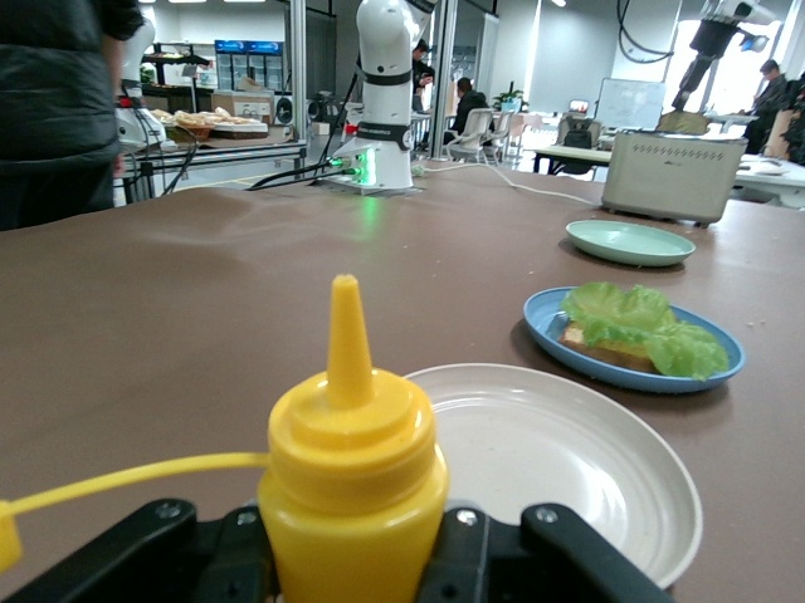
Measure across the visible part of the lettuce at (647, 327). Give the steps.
Real span: about 15.2 cm
Edges: (567, 295), (727, 359)
Apparent span = sqrt((727 - 567)^2 + (359 - 295)^2) = 172 px
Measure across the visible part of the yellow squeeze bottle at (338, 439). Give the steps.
Real span: about 3.5 cm
Edges: (268, 439), (434, 439)
Apparent span = 434 - 268 = 166 px
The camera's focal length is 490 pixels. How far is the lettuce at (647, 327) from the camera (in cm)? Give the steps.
Distance = focal length * real span / apparent span = 490 * 15.2 / 172 = 43.3 cm
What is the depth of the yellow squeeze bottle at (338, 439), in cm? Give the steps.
Distance = focal length * real span / apparent span = 490 * 3.5 / 166 = 10.3 cm
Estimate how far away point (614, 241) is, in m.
0.836
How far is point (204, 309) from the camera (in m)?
0.483
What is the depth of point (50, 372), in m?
0.364
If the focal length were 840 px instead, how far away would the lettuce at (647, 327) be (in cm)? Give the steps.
Distance = focal length * real span / apparent span = 840 * 15.2 / 172 = 74.2 cm
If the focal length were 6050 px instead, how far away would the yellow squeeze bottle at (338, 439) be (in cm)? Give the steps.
Distance = focal length * real span / apparent span = 6050 * 3.5 / 166 = 127.6 cm
